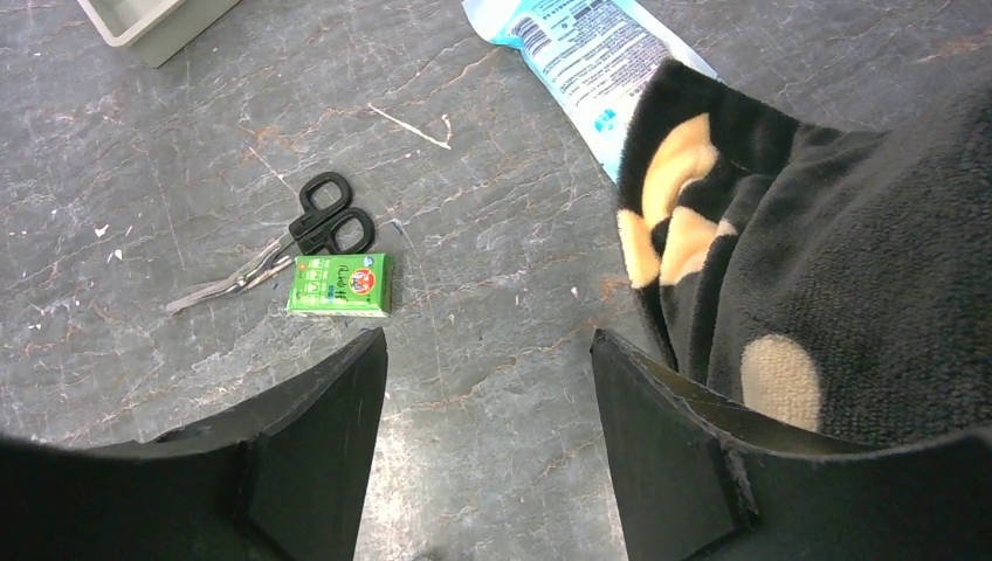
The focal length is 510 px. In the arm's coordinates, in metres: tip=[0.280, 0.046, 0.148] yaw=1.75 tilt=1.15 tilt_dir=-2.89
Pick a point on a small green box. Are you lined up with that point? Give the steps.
Small green box: pixel (342, 283)
Where the gripper would land if lowered vertically: (533, 374)
Error right in the picture ≈ -0.107 m
Error up in the picture ≈ 0.052 m
Picture right, in the arm's axes = (cos(yaw), sin(yaw)) = (cos(1.75), sin(1.75)) = (-0.178, 0.984)
Picture up, in the arm's axes = (-sin(yaw), cos(yaw)) = (-0.984, -0.178)
Move = error right · picture right + error up · picture up = -0.107 · (-0.178, 0.984) + 0.052 · (-0.984, -0.178) = (-0.032, -0.115) m
Goal = tip + move = (0.280, 0.046) + (-0.032, -0.115) = (0.248, -0.069) m
Length of the move = √((-0.032)² + (-0.115)²) = 0.119 m
Lined up (within 0.02 m)? 0.119 ≥ 0.02, so no
